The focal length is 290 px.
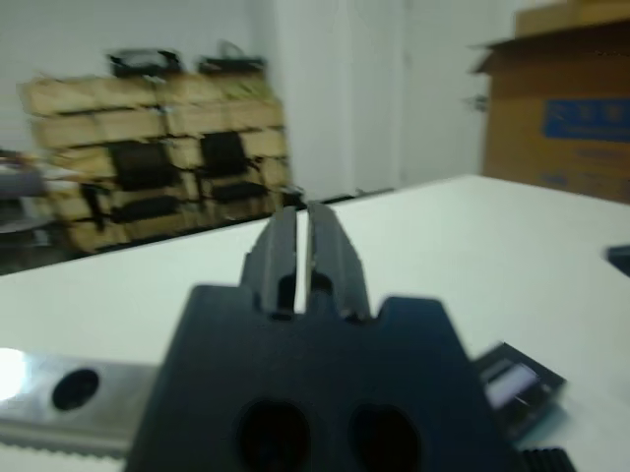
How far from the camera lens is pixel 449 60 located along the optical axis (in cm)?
267.0

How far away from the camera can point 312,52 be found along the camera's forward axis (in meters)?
2.847

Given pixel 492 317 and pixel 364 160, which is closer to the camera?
pixel 492 317

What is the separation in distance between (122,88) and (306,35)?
5.897 feet

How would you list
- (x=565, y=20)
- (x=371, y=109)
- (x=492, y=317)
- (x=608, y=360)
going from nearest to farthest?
(x=608, y=360), (x=492, y=317), (x=565, y=20), (x=371, y=109)

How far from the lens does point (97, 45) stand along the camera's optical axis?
2683 mm

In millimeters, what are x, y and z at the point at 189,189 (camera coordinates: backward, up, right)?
(-2952, 488, -1102)

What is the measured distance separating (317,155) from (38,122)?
8.552ft

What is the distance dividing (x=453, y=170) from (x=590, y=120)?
5.997 feet

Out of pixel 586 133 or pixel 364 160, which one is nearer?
pixel 586 133

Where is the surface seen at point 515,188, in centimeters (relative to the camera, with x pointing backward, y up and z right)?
(-74.4, 12.6, 55.9)

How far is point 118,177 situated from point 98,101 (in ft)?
2.433

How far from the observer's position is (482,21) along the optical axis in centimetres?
231.0

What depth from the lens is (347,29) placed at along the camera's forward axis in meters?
2.890

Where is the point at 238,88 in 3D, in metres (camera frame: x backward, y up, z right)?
(-2.984, 1.535, -0.608)

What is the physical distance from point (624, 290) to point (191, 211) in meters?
2.941

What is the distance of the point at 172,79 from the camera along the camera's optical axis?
2.770m

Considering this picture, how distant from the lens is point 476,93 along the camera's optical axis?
2514mm

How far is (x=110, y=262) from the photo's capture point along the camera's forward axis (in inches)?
23.33

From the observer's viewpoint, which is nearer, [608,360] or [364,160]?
[608,360]

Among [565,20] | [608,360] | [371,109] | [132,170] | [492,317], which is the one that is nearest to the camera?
[608,360]

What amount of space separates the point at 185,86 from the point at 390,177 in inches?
97.92

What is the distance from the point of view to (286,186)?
3.380 metres
